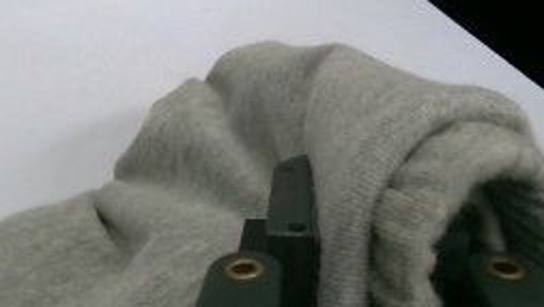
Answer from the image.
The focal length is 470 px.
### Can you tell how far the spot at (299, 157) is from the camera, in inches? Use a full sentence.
From the lens, the spot at (299, 157) is about 4.8 in away.

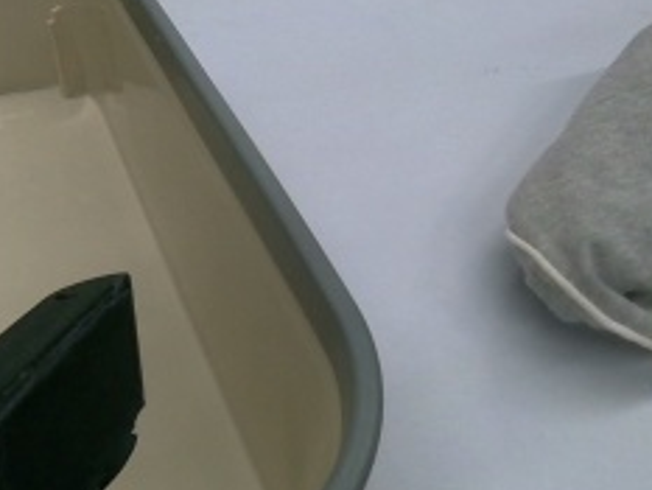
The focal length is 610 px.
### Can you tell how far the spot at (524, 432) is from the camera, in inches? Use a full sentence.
From the lens, the spot at (524, 432) is about 7.3 in away.

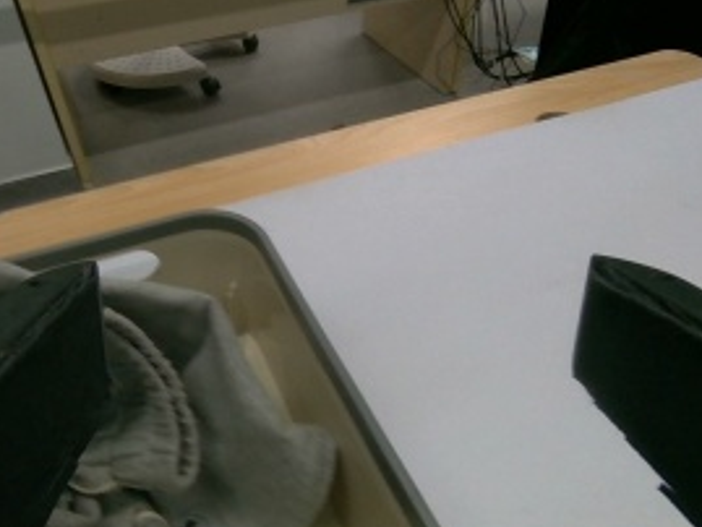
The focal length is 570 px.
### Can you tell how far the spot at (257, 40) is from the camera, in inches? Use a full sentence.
From the lens, the spot at (257, 40) is about 82.0 in away.

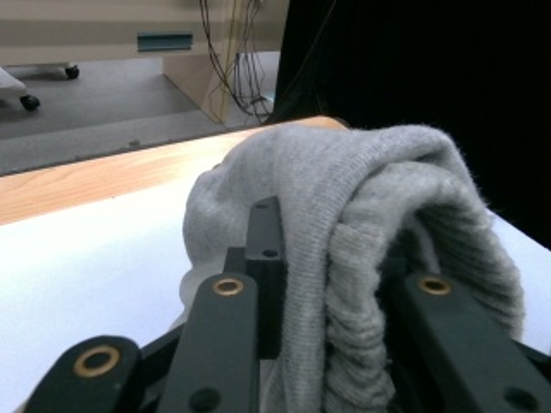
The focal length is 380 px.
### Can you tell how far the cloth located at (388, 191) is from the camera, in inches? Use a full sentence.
From the lens, the cloth located at (388, 191) is about 3.1 in away.

